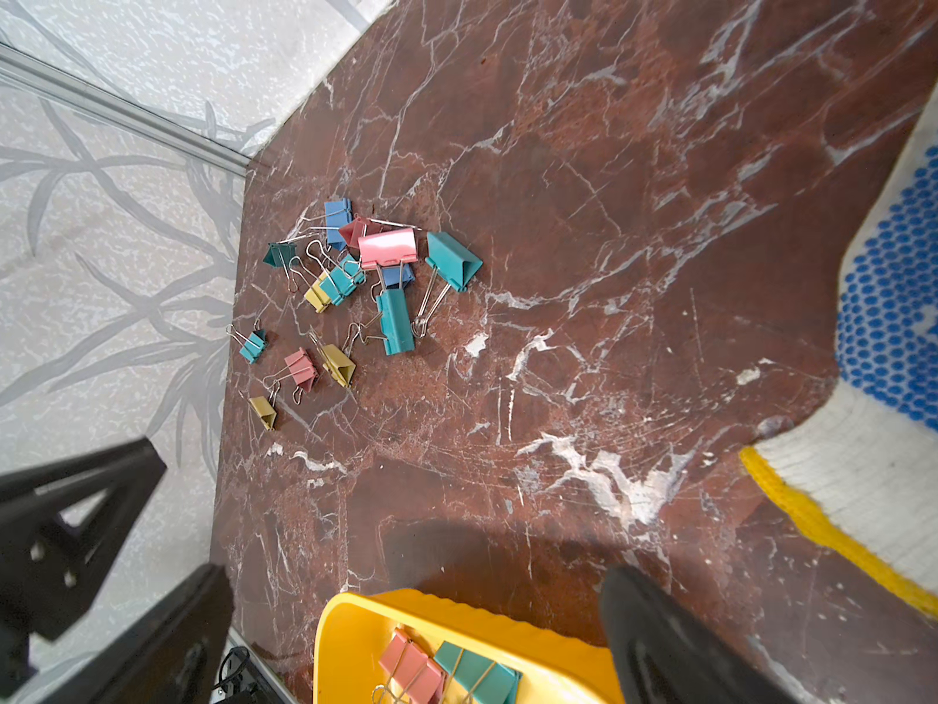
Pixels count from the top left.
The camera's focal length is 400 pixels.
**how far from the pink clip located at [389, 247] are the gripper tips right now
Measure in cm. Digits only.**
28.5

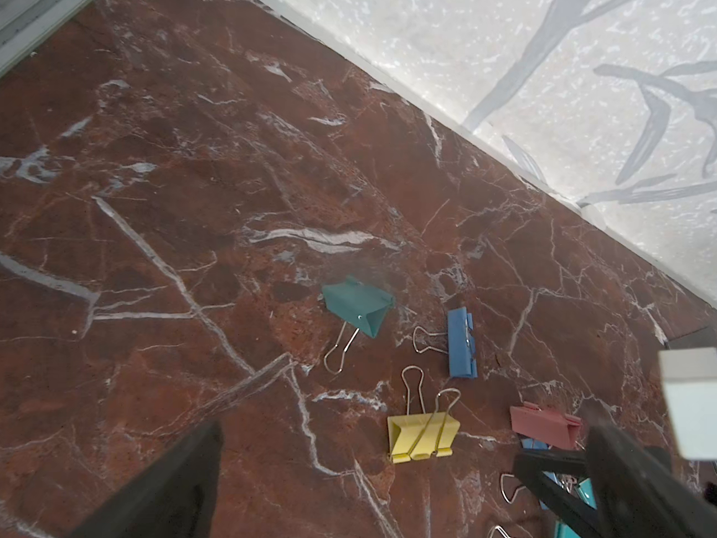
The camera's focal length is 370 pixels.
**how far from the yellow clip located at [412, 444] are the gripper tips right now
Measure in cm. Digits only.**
18.5

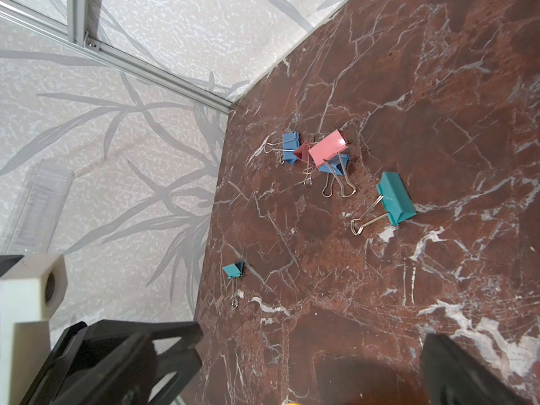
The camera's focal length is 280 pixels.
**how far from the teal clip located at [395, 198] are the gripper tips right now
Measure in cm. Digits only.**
23.2

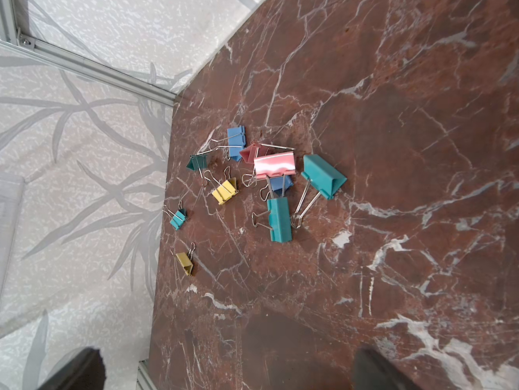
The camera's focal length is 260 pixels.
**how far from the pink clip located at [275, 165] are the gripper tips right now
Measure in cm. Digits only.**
26.3

